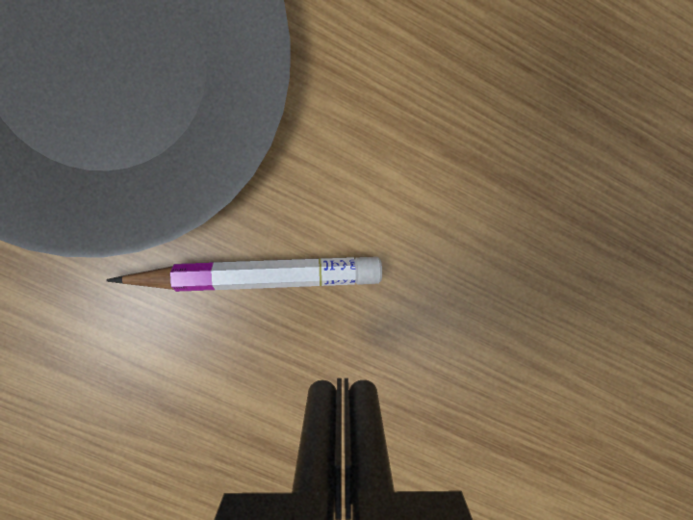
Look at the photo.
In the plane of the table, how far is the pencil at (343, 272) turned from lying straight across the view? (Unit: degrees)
2 degrees

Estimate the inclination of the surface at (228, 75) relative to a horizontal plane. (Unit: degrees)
28 degrees

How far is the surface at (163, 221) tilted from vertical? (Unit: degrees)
72 degrees

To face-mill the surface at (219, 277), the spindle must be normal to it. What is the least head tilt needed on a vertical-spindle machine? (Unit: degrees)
0 degrees

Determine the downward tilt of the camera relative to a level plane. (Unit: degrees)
83 degrees

